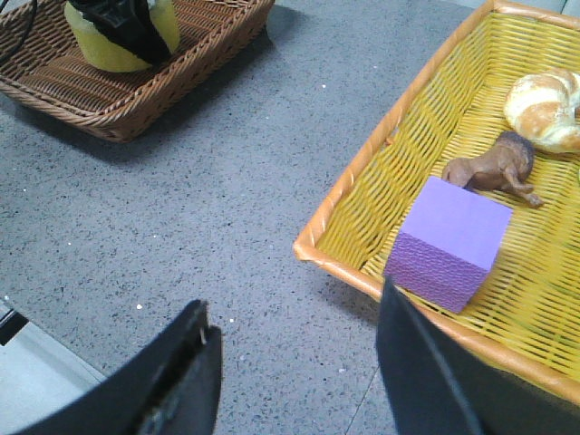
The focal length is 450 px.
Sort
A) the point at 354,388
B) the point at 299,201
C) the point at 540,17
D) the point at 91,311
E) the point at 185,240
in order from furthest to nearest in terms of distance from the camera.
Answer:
the point at 540,17 > the point at 299,201 > the point at 185,240 > the point at 91,311 > the point at 354,388

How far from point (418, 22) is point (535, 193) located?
1.077 feet

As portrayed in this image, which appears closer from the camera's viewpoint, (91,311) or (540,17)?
(91,311)

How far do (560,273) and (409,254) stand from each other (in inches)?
5.36

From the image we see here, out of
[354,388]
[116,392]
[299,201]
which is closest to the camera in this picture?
[116,392]

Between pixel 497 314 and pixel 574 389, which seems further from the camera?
pixel 497 314

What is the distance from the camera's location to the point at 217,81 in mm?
530

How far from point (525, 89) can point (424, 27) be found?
0.23m

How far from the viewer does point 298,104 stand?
50.1 cm

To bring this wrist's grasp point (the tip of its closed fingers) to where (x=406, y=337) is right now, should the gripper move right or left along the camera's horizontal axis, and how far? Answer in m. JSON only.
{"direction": "right", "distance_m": 0.021}

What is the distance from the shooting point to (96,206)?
41.3 centimetres

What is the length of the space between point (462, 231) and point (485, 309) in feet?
0.23

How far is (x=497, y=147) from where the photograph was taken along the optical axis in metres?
0.40

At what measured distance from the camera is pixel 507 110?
1.414 ft

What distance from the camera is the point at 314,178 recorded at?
0.43 meters

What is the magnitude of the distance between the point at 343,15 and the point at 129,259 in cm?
45.1

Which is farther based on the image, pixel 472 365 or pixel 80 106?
pixel 80 106

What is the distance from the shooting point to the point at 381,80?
528mm

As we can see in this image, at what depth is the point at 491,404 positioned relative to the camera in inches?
2.62

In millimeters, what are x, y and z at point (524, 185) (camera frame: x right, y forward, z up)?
(198, 376, 18)

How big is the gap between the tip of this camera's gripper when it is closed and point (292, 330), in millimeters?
223

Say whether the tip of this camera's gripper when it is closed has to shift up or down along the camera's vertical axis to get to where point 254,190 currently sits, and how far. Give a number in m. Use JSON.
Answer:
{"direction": "up", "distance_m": 0.047}

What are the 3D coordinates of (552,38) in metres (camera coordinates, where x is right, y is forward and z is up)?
(0.272, 0.461, 0.173)

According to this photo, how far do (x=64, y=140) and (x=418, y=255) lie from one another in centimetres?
37.8

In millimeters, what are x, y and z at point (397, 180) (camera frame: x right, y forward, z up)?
(94, 382, 22)

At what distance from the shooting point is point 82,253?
1.246ft

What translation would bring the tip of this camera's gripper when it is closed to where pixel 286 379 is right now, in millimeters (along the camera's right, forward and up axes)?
(-3, 192, -87)
